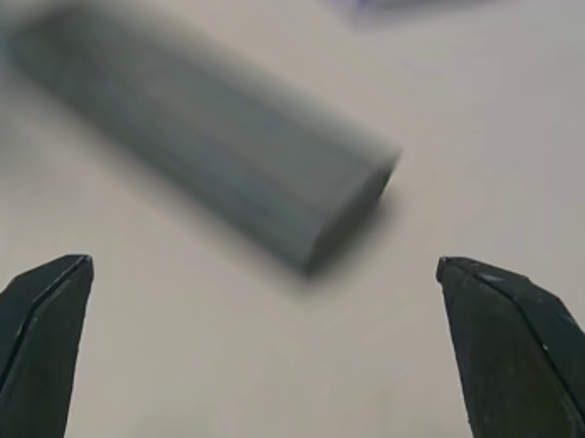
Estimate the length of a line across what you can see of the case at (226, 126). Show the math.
Actual size ≈ 15.2 cm
Endpoints: (45, 0), (360, 220)
Size in the image = √((360 - 45)² + (220 - 0)²) = 384 px
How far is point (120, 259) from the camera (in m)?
0.219
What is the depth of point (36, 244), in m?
0.218
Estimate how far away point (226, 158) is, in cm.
22.2
